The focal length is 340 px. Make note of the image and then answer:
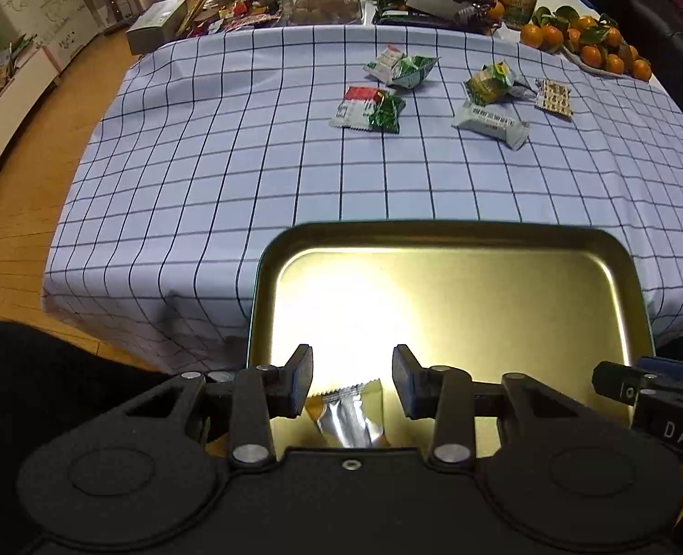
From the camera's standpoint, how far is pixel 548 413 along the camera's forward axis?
73mm

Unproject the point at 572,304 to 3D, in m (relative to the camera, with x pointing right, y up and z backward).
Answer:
(0.185, -0.022, -0.229)

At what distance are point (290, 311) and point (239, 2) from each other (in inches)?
25.08

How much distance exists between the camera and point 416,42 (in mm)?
359

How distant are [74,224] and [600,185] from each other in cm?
61.0

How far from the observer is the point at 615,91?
33.7cm

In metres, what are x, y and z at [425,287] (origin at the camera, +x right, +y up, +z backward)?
(0.061, -0.007, -0.244)

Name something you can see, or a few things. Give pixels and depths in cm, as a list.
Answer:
- gold metal tray (510,248): 24.8 cm
- white bar (489,123): 29.4 cm
- silver-and-gold snack packet (349,416): 20.1 cm

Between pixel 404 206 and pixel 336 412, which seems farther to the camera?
pixel 404 206

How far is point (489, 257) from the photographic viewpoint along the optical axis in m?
0.249

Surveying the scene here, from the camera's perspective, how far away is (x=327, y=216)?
29.0cm

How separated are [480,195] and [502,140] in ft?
0.276

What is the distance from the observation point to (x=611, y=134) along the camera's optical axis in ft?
0.995

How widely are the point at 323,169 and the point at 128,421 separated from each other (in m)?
0.285

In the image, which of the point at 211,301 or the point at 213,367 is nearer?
the point at 211,301

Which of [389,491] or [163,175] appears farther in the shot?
[163,175]

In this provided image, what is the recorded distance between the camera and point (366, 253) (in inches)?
10.05

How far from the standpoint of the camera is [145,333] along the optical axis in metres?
0.328
